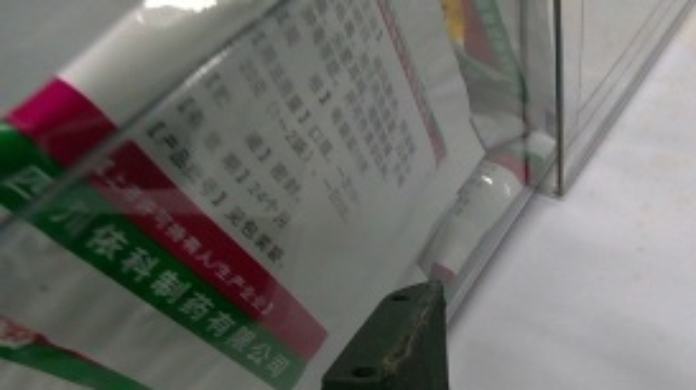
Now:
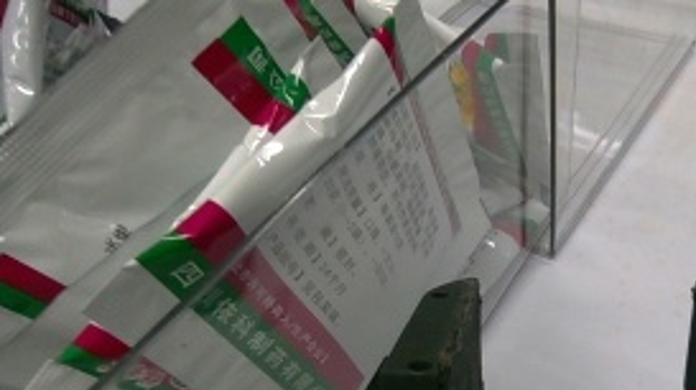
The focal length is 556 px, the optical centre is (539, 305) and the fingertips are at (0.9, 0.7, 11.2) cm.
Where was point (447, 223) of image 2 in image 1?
[427, 144]
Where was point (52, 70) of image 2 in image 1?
out of view
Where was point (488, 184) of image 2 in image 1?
[482, 110]
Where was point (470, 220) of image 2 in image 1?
[458, 146]
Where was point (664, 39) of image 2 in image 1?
out of view
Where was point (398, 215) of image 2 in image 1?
[358, 126]
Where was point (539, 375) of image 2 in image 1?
[543, 331]
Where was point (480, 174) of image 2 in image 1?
[470, 92]
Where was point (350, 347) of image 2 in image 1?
[304, 297]
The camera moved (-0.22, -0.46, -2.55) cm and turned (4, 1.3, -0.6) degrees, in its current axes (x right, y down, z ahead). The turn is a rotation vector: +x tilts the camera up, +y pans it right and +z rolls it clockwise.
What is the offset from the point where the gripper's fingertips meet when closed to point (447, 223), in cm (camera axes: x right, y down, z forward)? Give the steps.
In image 1: (427, 144)
Lens distortion: small
Without the rotation = (427, 144) rotated by (-4, -1.3, 0.6) degrees = (417, 183)
Disparity in y = 183 − 223 = -40 px
Pixels from centre = 183 − 305 = -122 px
Depth = (focal length × move down − pixels from centre × move ahead) / disparity = (556 × (-0.46) − (-122) × (-2.55)) / (-40) = (-255.76 − 311.1) / (-40) = -566.86 / (-40) = 14.2 cm
Right of the camera = (x − centre x) × depth / focal length = (447 − 539) × 14.2 / 556 = -2.3 cm
Down from the camera = (y − centre y) × depth / focal length = (223 − 305) × 14.2 / 556 = -2.1 cm
Offset = (right, down, depth) − fingertips = (-2.3, -2.1, 14.2) − (0.9, 0.7, 11.2) = (-3.2, -2.8, 3.0) cm
Would closing now pinch that exact spot? no
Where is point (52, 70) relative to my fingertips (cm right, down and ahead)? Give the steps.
In image 1: out of view, so can't triangulate
Depth ≈ 11.6 cm
Right of the camera ≈ -10.3 cm
Down from the camera ≈ -5.0 cm
Offset = (right, down, depth) − fingertips = (-10.3, -5.0, 11.6) − (0.9, 0.7, 11.2) = (-11.2, -5.7, 0.4) cm
Would closing now pinch that exact spot? no
